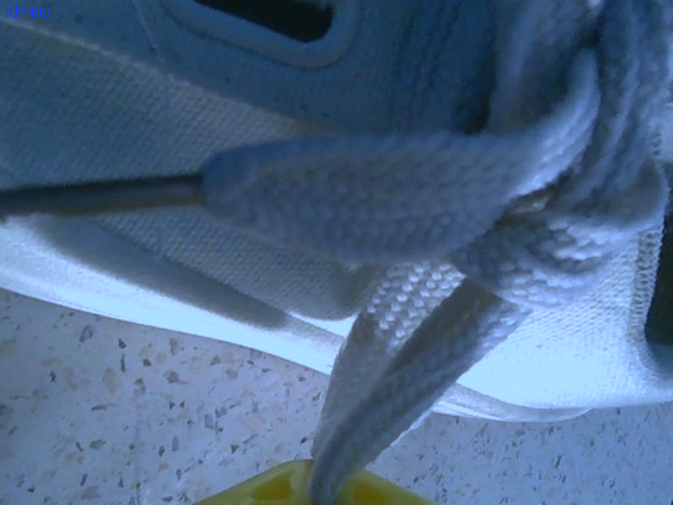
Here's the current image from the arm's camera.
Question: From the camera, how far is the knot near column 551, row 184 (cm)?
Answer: 6.2

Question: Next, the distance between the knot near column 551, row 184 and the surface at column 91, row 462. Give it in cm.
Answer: 10.2

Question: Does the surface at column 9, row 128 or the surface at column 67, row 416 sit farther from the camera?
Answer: surface at column 67, row 416

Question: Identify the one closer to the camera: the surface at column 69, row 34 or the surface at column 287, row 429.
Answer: surface at column 69, row 34

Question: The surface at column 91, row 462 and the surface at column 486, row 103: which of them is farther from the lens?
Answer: surface at column 91, row 462

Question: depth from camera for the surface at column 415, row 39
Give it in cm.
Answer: 6.9

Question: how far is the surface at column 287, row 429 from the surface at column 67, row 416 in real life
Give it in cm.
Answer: 5.4

